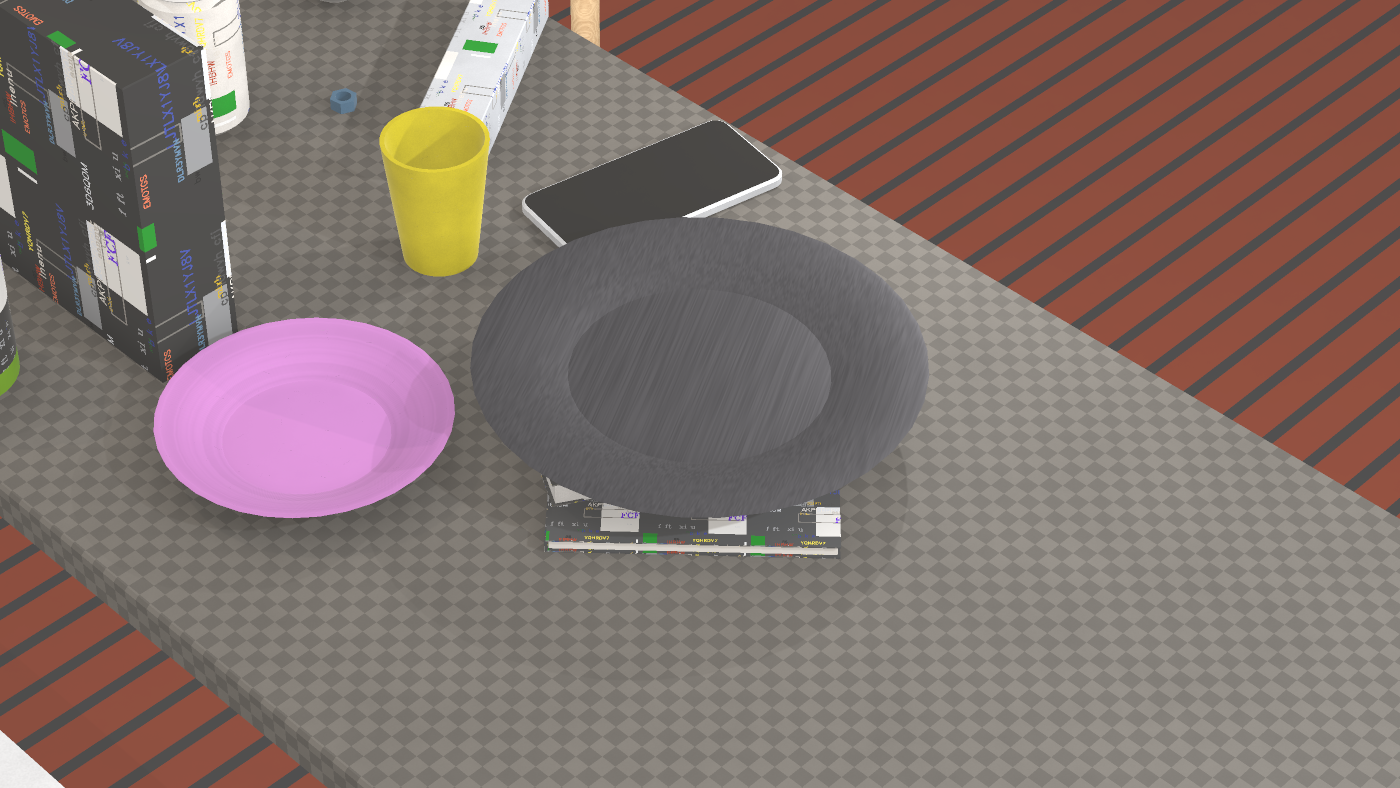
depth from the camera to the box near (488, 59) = 6 ft
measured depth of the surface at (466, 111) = 6 ft
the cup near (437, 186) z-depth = 6 ft
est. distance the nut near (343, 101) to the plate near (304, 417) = 1 ft
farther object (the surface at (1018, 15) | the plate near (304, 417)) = the surface at (1018, 15)
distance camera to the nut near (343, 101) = 6 ft
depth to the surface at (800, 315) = 6 ft
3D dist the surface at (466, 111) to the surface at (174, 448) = 1 ft
